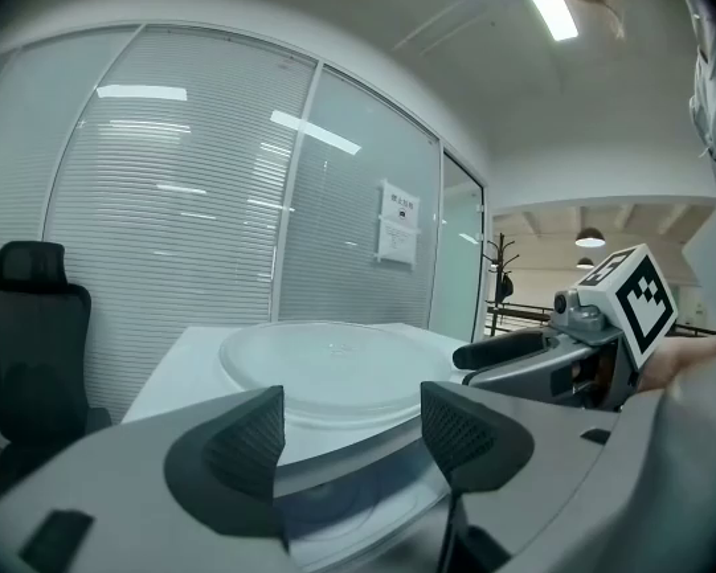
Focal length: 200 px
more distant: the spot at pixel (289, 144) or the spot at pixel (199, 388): the spot at pixel (289, 144)
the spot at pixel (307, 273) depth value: 877 mm
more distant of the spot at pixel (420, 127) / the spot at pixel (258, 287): the spot at pixel (420, 127)
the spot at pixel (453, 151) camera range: 1458 mm
